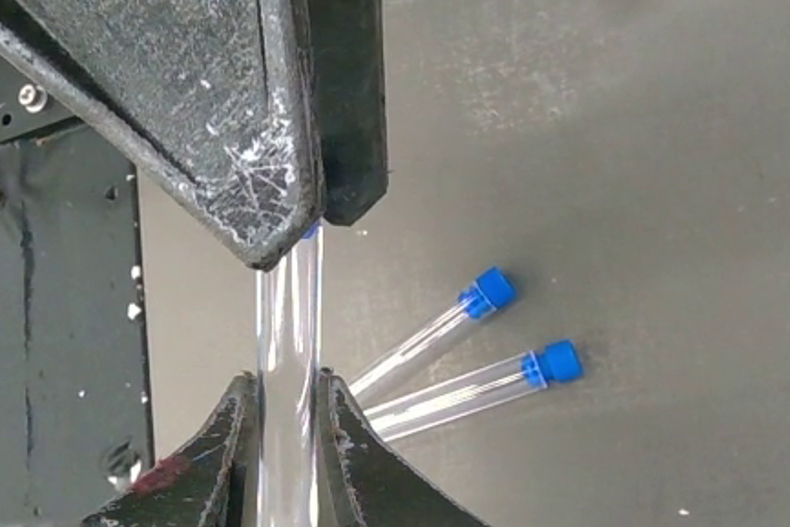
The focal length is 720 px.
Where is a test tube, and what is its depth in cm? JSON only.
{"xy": [453, 400], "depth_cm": 24.8}
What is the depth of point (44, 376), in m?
0.319
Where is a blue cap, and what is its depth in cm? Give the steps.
Location: (489, 292)
Edges: (463, 304), (509, 281)
Size in pixels = sqrt((509 - 463)**2 + (304 - 281)**2) = 51 px
Physical size ~ 1.7 cm
Distance = focal length * physical size / size in pixels = 720 * 1.7 / 51 = 24.0 cm
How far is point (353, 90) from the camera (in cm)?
13.9
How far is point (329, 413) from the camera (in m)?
0.119
